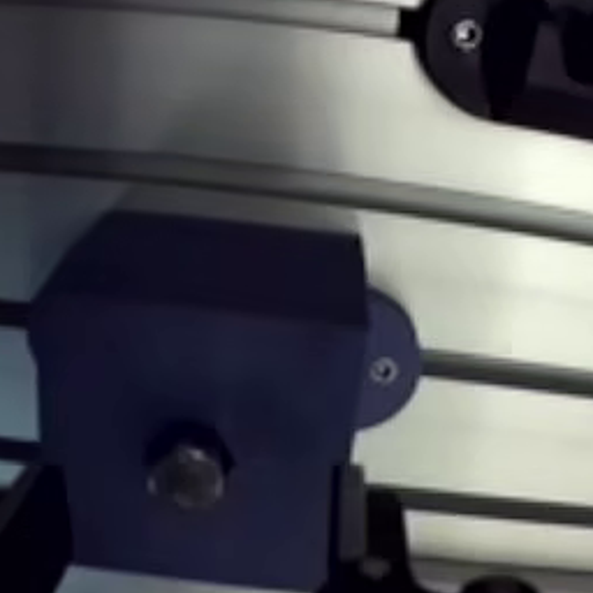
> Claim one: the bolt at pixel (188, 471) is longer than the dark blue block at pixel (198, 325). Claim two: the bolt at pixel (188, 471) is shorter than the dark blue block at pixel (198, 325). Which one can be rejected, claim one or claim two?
Claim one.
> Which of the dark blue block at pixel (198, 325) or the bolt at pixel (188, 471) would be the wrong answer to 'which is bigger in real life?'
The bolt.
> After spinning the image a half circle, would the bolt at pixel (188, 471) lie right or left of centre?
Right.
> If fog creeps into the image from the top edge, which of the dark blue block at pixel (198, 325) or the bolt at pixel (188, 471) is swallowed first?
The dark blue block.
